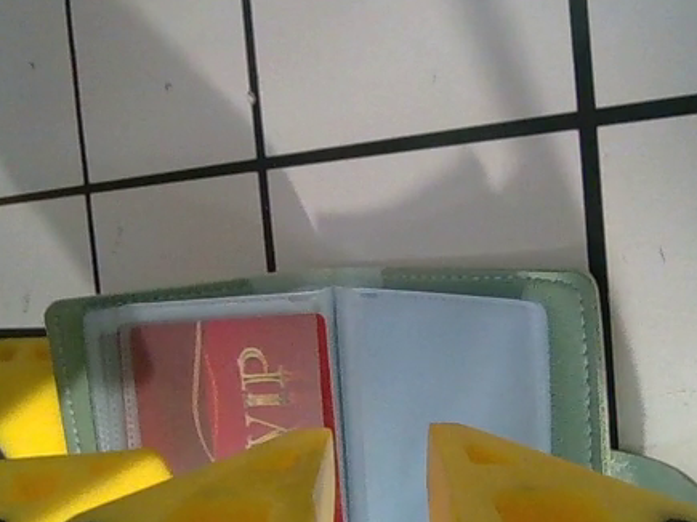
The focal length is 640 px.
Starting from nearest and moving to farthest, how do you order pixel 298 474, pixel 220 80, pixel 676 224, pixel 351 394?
1. pixel 298 474
2. pixel 676 224
3. pixel 351 394
4. pixel 220 80

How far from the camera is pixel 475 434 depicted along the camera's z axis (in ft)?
0.279

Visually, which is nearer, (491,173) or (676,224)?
(676,224)

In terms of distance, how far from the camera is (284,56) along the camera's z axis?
7.26 inches

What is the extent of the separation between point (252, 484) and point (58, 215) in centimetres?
23.3

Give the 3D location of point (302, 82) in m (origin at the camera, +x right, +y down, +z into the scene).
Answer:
(-0.013, -0.052, 0.182)

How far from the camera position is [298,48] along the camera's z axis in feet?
0.593

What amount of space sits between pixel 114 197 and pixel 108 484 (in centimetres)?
13.1

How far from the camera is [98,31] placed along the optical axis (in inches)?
9.40

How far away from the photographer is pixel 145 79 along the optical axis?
226mm

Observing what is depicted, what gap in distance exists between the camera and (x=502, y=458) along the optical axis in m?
0.078

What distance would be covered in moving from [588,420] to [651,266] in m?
0.037

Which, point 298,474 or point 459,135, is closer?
point 298,474

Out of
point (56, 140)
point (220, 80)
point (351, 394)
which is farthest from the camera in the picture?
point (56, 140)

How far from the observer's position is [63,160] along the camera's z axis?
0.869 ft

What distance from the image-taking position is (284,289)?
0.185 metres

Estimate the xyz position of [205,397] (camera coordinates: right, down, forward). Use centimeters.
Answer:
(-4.0, 3.9, 18.2)

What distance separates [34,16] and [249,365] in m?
0.192

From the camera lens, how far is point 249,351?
6.97 inches

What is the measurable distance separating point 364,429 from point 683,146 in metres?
0.106

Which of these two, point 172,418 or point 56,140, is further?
point 56,140

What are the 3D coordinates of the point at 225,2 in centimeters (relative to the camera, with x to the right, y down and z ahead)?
(-3.9, -8.2, 19.6)

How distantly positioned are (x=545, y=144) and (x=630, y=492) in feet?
0.294
